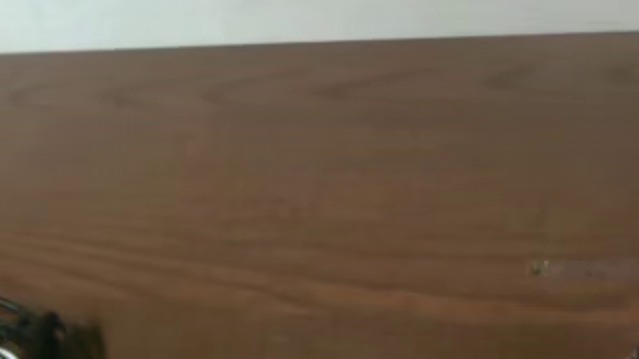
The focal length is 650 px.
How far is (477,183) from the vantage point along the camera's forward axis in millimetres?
407

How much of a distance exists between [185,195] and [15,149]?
177 mm

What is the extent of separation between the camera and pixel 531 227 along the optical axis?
1.207 ft

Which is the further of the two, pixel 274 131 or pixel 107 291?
pixel 274 131

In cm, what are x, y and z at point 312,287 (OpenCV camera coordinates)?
(-0.4, 5.7, 34.9)

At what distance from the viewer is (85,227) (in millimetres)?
418

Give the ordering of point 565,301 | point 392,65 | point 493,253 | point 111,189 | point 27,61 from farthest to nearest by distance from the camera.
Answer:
1. point 27,61
2. point 392,65
3. point 111,189
4. point 493,253
5. point 565,301

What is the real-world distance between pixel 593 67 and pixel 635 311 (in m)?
0.259

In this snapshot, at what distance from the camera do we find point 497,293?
1.084 feet

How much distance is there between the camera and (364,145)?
458 millimetres

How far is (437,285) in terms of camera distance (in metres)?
0.340

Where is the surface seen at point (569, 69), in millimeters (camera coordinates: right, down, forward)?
(196, -87, 512)

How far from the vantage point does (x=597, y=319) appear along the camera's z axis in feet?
1.018

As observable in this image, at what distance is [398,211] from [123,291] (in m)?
0.165

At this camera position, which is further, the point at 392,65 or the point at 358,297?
the point at 392,65

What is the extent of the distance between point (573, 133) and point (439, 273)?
162 millimetres

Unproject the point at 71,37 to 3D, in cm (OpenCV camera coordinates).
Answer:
(-26.8, -15.4, 68.8)

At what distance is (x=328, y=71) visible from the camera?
1.849ft

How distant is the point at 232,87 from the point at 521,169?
10.26 inches

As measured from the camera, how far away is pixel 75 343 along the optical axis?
0.332 metres

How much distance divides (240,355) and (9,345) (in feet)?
0.373

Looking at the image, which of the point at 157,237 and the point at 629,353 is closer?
the point at 629,353

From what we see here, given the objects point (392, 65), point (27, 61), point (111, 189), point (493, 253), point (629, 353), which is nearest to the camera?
point (629, 353)
